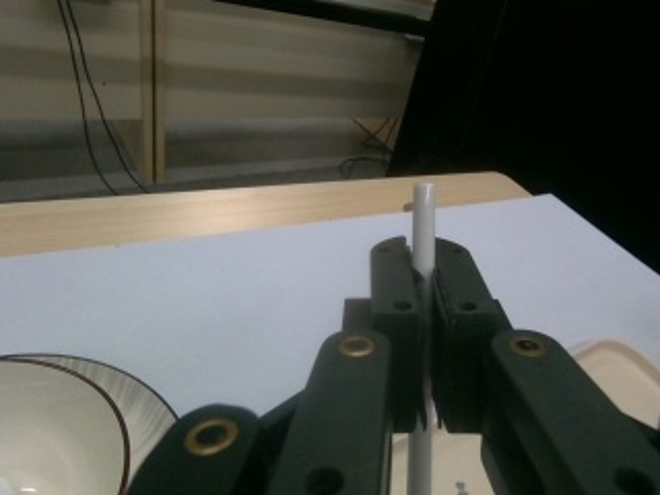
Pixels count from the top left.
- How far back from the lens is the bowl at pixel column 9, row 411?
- 20.9 cm
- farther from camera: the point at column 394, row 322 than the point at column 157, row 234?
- No
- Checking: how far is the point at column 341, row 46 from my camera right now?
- 162.7 cm
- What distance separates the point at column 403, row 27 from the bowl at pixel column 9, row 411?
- 129.5 cm
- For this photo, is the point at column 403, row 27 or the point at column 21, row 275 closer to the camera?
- The point at column 21, row 275
